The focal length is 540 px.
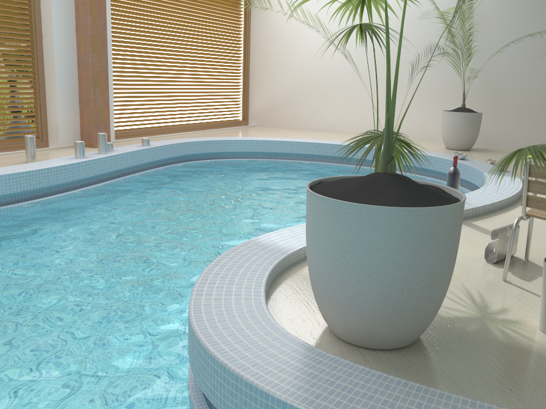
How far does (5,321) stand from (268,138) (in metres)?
6.47

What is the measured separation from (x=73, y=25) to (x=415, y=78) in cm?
615

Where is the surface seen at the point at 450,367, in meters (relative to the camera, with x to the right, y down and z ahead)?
(0.70, 0.64, 2.11)

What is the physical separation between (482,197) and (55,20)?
19.4ft

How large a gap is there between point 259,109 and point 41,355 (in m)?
9.87

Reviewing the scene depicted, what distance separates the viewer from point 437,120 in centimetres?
1014

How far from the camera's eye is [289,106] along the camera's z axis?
11.6 meters

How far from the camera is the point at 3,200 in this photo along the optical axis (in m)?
5.40

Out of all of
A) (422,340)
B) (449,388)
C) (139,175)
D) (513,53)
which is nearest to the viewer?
(449,388)

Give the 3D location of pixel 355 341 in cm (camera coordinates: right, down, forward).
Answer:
(34, 57, 222)

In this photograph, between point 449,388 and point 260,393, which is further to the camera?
point 449,388

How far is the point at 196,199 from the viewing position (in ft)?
19.6

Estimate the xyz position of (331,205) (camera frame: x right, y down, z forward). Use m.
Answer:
(0.23, 0.00, 2.06)

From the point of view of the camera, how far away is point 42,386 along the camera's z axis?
2.36 metres

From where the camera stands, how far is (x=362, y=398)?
175 centimetres

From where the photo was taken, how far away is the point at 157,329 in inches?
114

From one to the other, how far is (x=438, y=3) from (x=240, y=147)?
4.61m

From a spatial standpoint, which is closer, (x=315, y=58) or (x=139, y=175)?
(x=139, y=175)

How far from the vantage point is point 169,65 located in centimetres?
1003

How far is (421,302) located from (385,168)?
0.56 m

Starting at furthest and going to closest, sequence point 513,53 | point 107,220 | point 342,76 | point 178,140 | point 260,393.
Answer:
point 342,76 > point 513,53 > point 178,140 > point 107,220 > point 260,393

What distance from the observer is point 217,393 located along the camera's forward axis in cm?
200

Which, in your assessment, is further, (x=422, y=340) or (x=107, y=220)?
(x=107, y=220)
